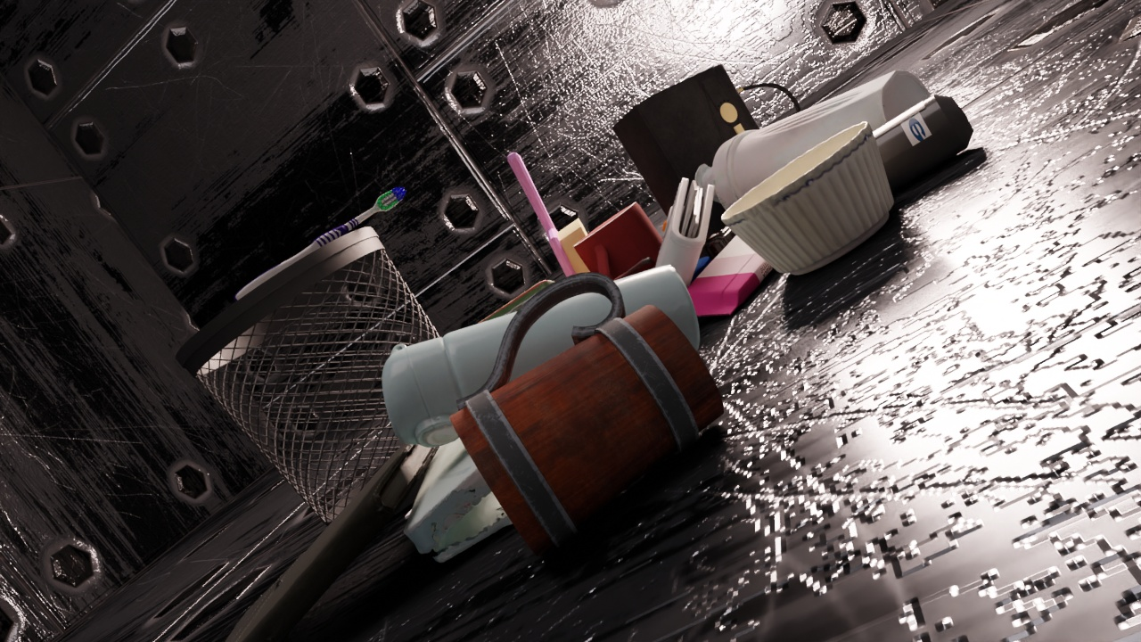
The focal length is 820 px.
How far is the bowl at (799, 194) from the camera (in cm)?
56.7
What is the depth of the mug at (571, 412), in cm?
40.7
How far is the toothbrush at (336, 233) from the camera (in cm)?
75.7
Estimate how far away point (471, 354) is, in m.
0.51
